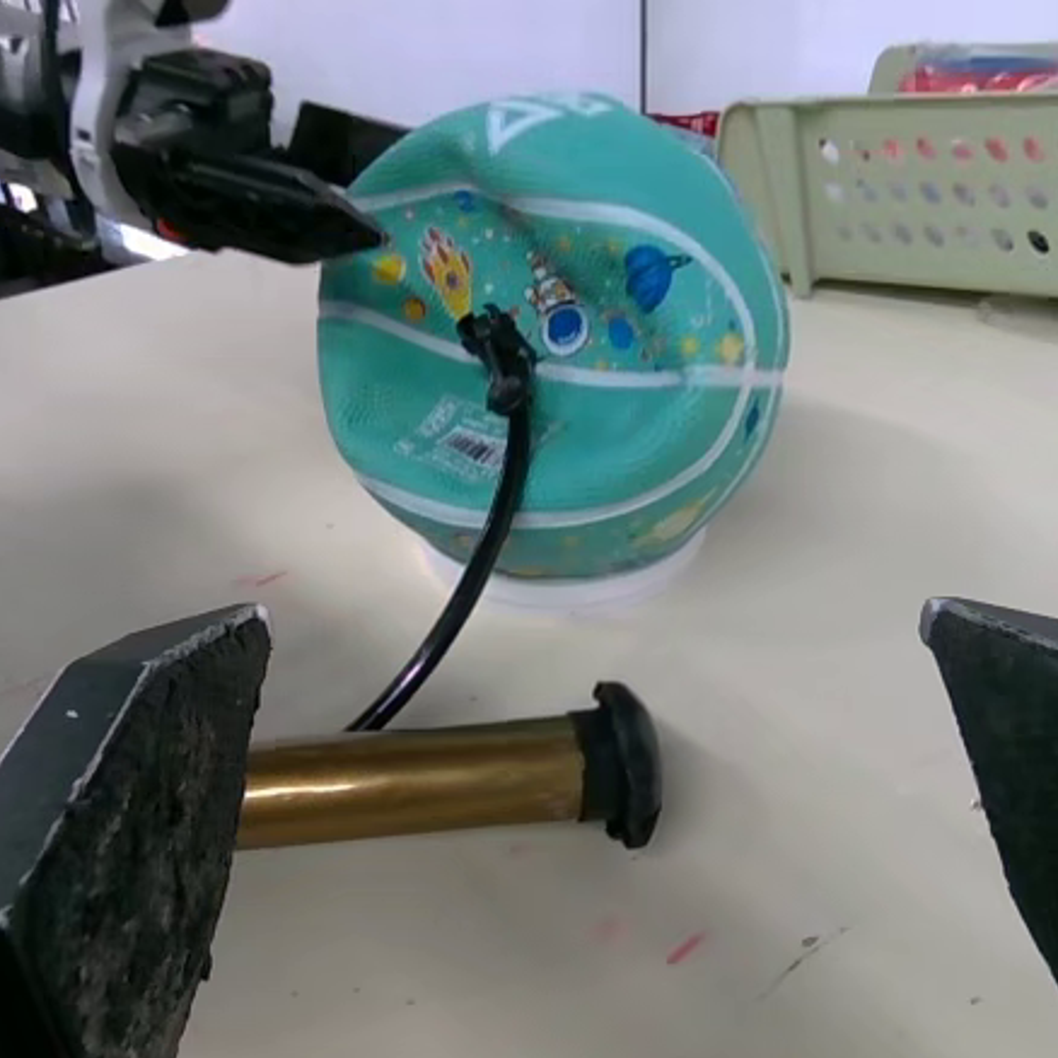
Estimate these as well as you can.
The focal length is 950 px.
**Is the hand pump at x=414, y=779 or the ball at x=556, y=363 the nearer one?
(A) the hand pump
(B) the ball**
A

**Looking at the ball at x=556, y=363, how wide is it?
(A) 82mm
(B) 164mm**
B

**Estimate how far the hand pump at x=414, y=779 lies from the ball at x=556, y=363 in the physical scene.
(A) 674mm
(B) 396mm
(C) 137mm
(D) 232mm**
C

